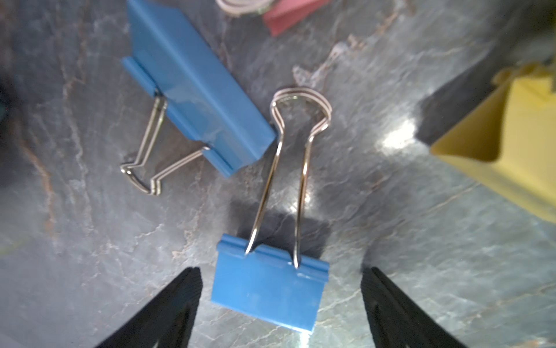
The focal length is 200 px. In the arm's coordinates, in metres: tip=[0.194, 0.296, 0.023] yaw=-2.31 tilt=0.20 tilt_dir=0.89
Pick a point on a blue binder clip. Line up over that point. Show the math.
Blue binder clip: pixel (267, 291)
Going straight down, the gripper lands at: (280, 280)
Offset right in the image ≈ -0.005 m
Offset up in the image ≈ 0.001 m
Image right, in the arm's axes = (cos(yaw), sin(yaw)) = (cos(-2.31), sin(-2.31)) = (-0.674, -0.739)
Image up, in the arm's axes = (-sin(yaw), cos(yaw)) = (0.739, -0.674)
Move = offset right * image right + offset up * image up = -0.005 * (-0.674, -0.739) + 0.001 * (0.739, -0.674) = (0.004, 0.003) m
Target = tip + move = (0.194, 0.296) + (0.004, 0.003) = (0.198, 0.299) m
Length of the move = sqrt(0.004^2 + 0.003^2) = 0.005 m
Lined up before the move (within 0.02 m)? 0.005 < 0.02, so yes
